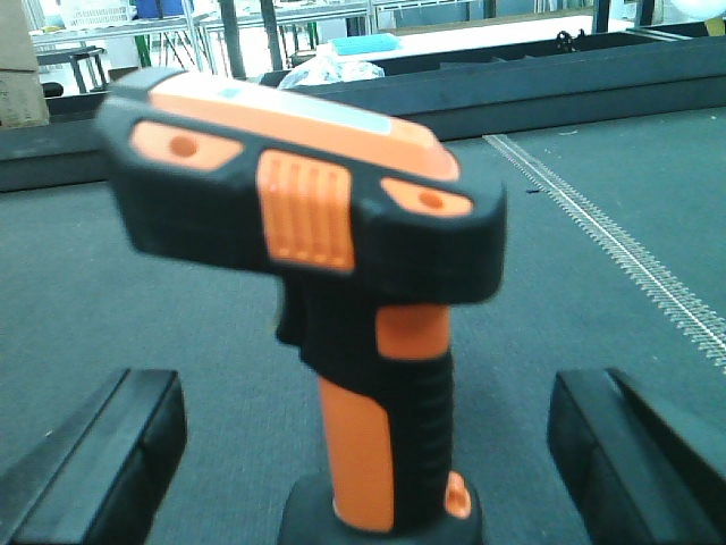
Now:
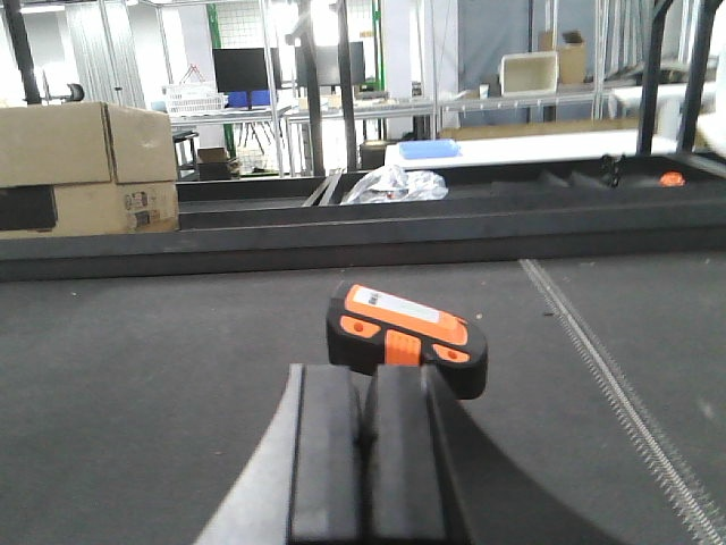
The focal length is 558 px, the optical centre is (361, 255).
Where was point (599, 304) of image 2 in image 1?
[595, 175]
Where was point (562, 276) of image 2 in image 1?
[540, 148]
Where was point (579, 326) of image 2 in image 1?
[575, 202]
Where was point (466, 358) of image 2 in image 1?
[466, 207]
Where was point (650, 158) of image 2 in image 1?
[608, 35]
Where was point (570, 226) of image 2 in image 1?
[545, 86]
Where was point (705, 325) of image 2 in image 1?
out of view
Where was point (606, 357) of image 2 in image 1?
[622, 236]
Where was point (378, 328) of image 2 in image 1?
[237, 148]
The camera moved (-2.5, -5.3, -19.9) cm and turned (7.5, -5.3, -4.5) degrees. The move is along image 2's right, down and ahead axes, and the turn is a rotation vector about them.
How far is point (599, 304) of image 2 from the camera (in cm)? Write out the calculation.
Match in image 1: (595, 175)
Lens distortion: small
Without the rotation = (595, 175) rotated by (-7.5, 5.3, 4.5) degrees = (659, 268)
Disparity in x = 659 - 599 = 60 px
Pixels from centre = 659 - 361 = 298 px
Depth = (focal length * move right - pixels from centre * move ahead) / disparity = (558 * (-2.5) - 298 * (-19.9)) / 60 = (-1395 - (-5930.2)) / 60 = 4535.2 / 60 = 75.6 cm
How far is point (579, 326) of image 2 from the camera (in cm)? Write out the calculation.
Match in image 1: (575, 202)
Lens distortion: small
Without the rotation = (575, 202) rotated by (-7.5, 5.3, 4.5) degrees = (637, 294)
Disparity in x = 637 - 579 = 58 px
Pixels from centre = 637 - 361 = 276 px
Depth = (focal length * move right - pixels from centre * move ahead) / disparity = (558 * (-2.5) - 276 * (-19.9)) / 58 = (-1395 - (-5492.4)) / 58 = 4097.4 / 58 = 70.6 cm
